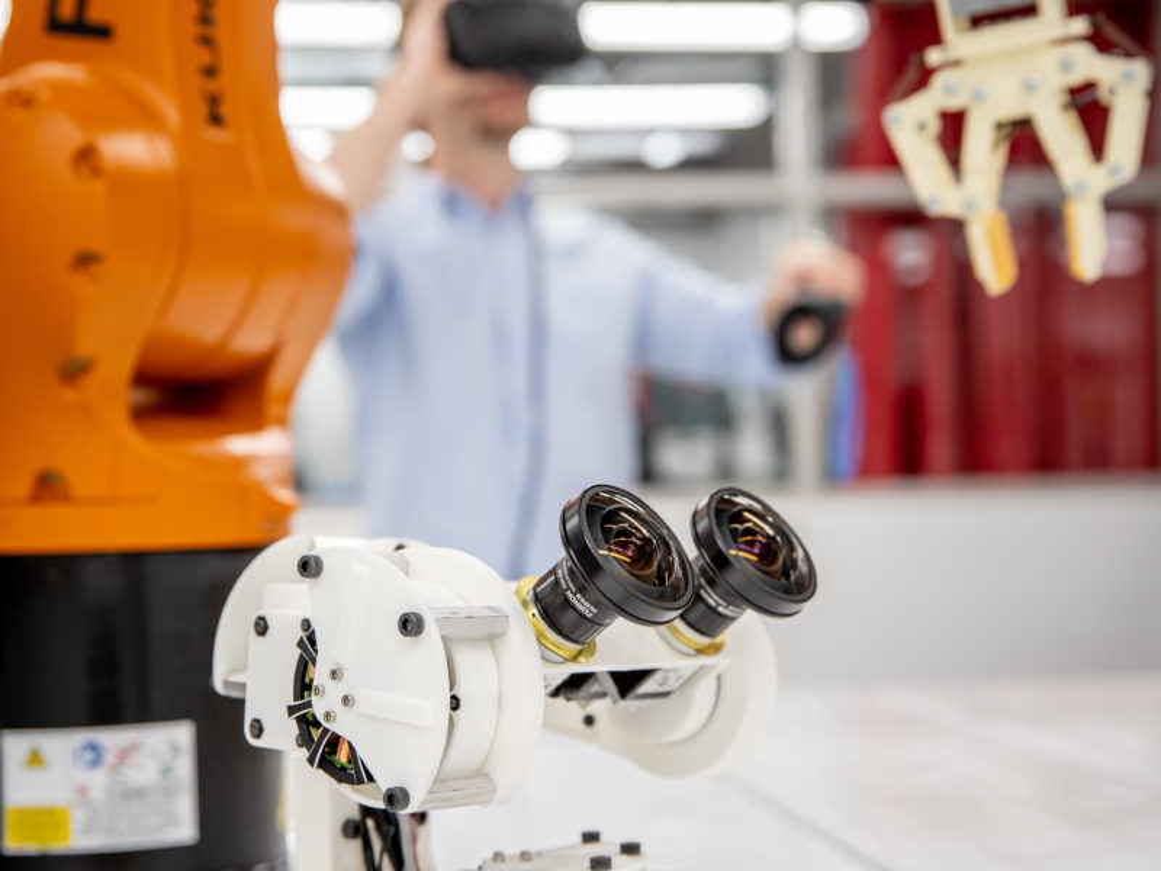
**Question:** Check the length of the dark lens hood at x=611, y=572. I need it in cm. Number only.
**Answer:** 5.4

**Question:** Any idea how wide the second camera lens at x=742, y=566 is in cm? Number only.
**Answer:** 5.9

**Question:** Any idea how wide the camera lens at x=607, y=574 is in cm? Number only.
**Answer:** 5.3

